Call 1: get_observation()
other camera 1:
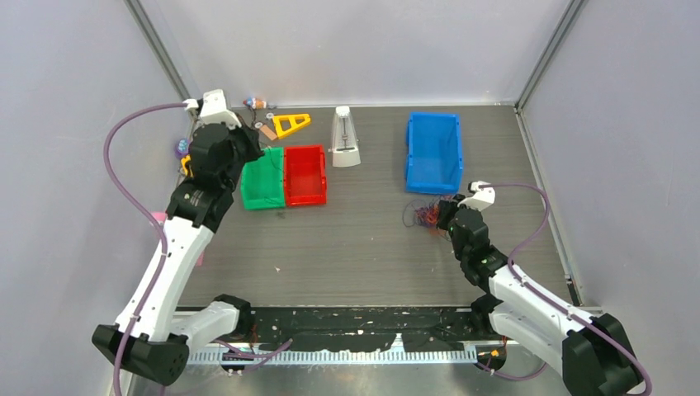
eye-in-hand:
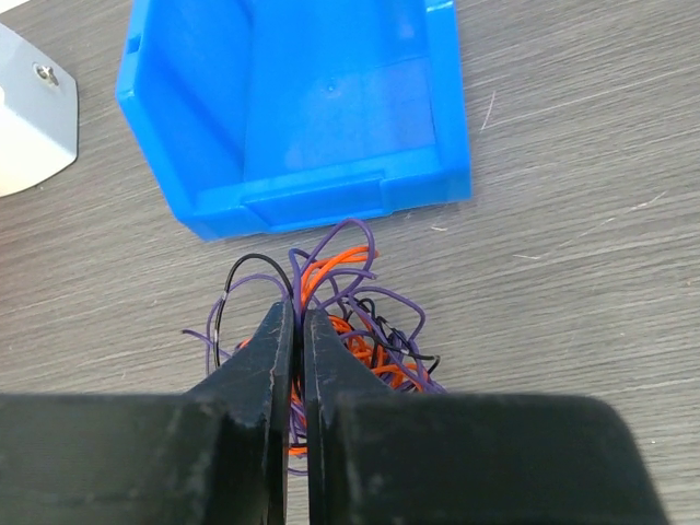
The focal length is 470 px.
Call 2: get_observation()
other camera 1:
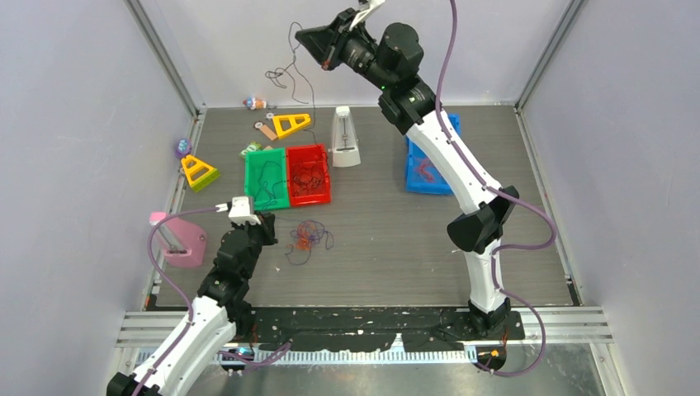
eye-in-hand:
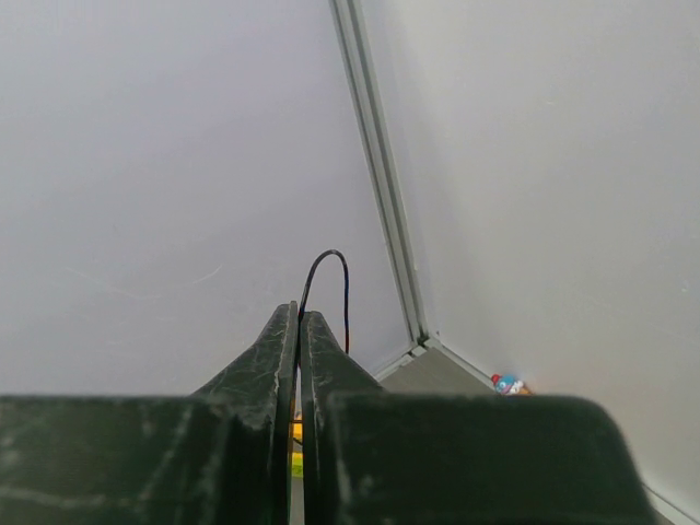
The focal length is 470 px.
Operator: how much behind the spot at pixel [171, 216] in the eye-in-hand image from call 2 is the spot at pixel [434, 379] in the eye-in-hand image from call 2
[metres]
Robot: 0.194 metres
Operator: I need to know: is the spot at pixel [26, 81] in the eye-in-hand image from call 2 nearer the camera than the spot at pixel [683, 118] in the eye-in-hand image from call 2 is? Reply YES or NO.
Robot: NO
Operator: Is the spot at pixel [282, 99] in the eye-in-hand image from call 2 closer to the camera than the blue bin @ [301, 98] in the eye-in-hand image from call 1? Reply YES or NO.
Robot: NO
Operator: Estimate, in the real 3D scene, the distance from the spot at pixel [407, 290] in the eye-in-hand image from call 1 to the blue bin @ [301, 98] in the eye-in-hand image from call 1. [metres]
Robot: 0.157 metres
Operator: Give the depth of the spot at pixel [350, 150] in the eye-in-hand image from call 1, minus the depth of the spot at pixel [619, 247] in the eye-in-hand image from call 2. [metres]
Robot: -0.177 metres
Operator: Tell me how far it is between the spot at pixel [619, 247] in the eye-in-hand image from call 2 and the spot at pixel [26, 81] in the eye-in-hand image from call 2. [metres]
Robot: 0.628 metres
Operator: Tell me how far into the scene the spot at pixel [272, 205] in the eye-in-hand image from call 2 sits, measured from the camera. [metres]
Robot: 0.675 metres
